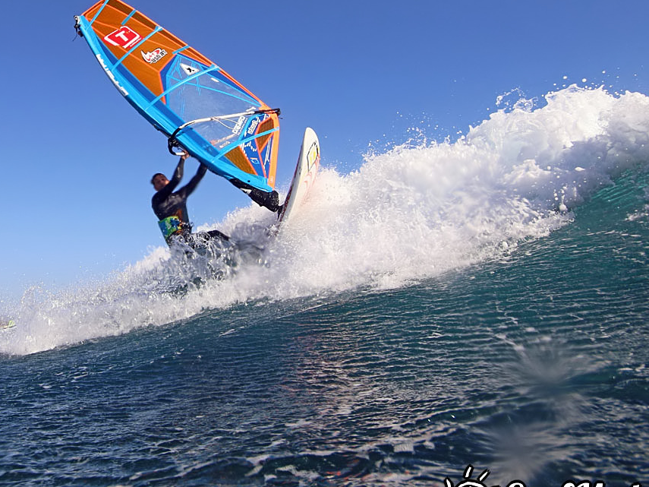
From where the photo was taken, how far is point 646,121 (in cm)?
636

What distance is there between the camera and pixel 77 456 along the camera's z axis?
2.28m

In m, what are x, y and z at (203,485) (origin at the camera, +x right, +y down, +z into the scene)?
(-0.46, 0.92, 1.82)

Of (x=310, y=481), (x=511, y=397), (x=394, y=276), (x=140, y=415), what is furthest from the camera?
(x=394, y=276)

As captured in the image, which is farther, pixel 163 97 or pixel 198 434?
pixel 163 97

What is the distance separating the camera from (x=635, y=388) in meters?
2.09

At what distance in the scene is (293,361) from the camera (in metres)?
3.54

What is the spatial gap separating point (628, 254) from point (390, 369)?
284cm

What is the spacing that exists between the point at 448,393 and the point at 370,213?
558cm

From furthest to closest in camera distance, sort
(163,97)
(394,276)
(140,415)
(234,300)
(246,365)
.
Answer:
1. (163,97)
2. (234,300)
3. (394,276)
4. (246,365)
5. (140,415)

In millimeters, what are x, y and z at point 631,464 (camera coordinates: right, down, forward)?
(996, 716, 1566)

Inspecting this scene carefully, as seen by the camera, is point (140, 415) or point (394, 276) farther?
point (394, 276)

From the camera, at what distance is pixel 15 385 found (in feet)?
13.6

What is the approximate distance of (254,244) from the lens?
826cm

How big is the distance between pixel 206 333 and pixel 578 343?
11.9ft

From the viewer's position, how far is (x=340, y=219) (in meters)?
8.18

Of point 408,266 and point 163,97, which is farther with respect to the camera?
point 163,97

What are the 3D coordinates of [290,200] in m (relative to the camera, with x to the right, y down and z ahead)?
(-0.60, -0.75, 8.35)

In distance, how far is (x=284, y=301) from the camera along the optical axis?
20.3ft

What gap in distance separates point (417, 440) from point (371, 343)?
1.69 m

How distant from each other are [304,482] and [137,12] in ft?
33.9

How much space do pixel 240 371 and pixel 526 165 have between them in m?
5.40

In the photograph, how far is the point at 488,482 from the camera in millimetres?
1607
